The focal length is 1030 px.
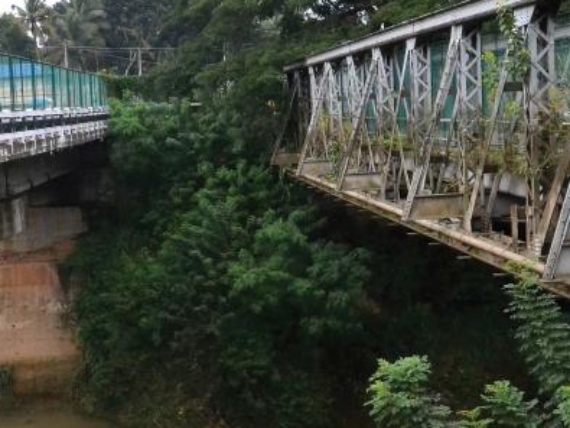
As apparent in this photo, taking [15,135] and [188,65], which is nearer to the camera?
[15,135]

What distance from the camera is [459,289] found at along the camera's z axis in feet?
73.5

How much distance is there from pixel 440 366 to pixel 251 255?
4.62m

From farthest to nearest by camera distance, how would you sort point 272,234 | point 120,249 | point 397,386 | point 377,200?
point 120,249 → point 272,234 → point 377,200 → point 397,386

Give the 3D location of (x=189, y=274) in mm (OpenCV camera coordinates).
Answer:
(-1923, 1211, 20664)

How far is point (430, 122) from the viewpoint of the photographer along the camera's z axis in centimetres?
1277

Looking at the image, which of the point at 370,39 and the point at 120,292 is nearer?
the point at 370,39

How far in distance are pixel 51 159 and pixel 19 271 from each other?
11.1 ft

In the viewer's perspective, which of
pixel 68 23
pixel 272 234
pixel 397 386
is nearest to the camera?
pixel 397 386

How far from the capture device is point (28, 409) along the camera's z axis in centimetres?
2382

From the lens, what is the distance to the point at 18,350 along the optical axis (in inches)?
974

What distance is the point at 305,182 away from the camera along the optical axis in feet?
68.2

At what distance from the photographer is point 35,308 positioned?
25.2 metres

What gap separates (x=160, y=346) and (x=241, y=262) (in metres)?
3.24

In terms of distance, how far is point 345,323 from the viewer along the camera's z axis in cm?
1961

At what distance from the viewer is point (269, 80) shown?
76.6 feet

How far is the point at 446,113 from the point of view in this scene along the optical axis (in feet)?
57.9

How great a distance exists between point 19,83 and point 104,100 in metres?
12.9

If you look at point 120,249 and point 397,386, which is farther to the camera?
point 120,249

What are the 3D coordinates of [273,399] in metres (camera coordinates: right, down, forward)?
(-0.23, 3.60, 20.03)

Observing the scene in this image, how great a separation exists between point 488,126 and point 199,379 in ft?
39.6

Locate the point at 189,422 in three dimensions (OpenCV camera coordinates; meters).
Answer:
(-1.93, 4.24, 20.78)

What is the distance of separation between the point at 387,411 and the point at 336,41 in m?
14.8
